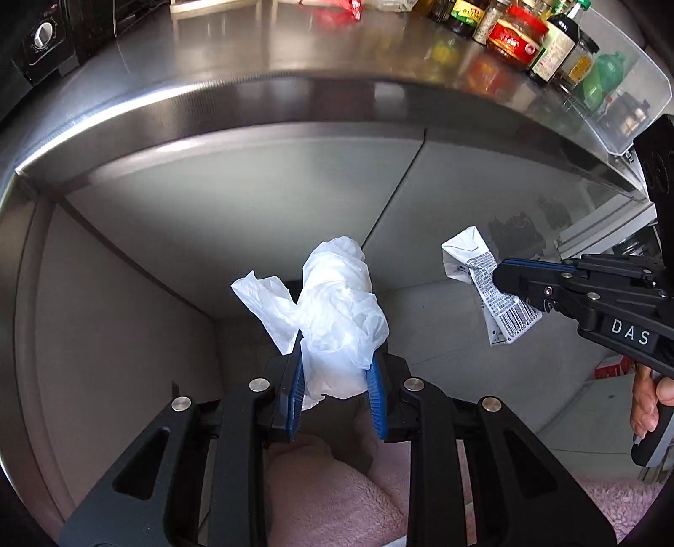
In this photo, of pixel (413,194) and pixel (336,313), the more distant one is pixel (413,194).
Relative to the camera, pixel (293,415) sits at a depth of 6.7 centimetres.
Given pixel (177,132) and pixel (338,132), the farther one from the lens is pixel (338,132).
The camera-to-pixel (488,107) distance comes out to 14.1 centimetres.
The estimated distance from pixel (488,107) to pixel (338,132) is 12.2 centimetres.
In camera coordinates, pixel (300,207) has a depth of 28.4 centimetres.
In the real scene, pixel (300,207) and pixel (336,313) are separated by 19.8 centimetres, point to point.
